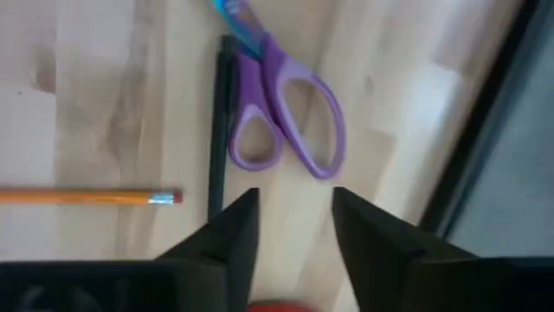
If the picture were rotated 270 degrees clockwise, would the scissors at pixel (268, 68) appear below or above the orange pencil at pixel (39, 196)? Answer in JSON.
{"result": "above"}
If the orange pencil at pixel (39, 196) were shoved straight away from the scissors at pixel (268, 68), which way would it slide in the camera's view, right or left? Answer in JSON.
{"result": "left"}
